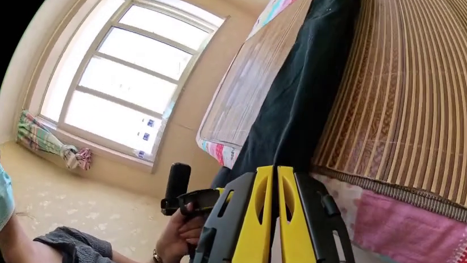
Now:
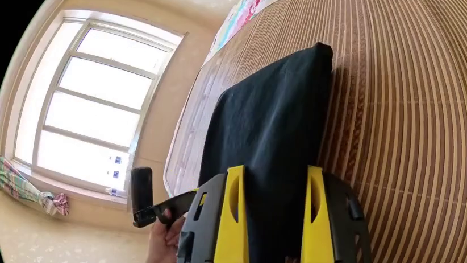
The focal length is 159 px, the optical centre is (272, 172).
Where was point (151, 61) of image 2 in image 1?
[192, 38]
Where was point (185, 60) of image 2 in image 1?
[225, 40]
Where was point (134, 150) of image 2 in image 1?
[168, 116]
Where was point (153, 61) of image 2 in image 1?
[194, 39]
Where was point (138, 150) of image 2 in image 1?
[172, 116]
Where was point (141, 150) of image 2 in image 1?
[175, 116]
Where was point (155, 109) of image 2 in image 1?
[193, 80]
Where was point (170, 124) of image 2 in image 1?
[206, 96]
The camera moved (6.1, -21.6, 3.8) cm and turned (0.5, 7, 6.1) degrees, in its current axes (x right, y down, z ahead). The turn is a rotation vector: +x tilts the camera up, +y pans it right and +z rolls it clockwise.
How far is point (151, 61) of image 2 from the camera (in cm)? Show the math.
Same point in image 1: (192, 38)
Lens distortion: too large to triangulate
Depth by eye ≈ 114.3 cm
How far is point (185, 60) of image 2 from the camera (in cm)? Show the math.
Same point in image 1: (225, 40)
Lens distortion: too large to triangulate
Depth by eye ≈ 119.9 cm
